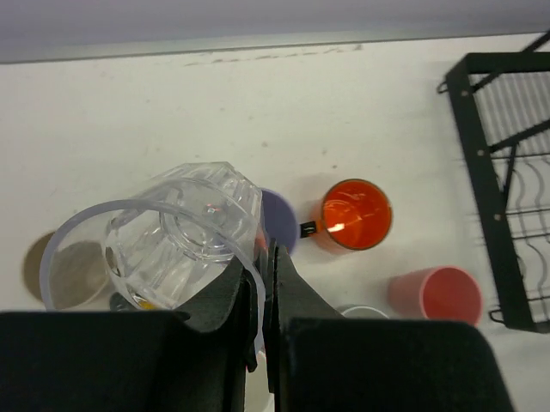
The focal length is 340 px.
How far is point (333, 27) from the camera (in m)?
0.548
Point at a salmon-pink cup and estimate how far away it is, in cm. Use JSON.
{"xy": [442, 292], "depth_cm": 43.3}
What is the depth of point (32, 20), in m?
0.446
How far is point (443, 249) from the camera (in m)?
0.498
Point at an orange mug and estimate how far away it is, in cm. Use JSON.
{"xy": [352, 218], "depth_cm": 47.0}
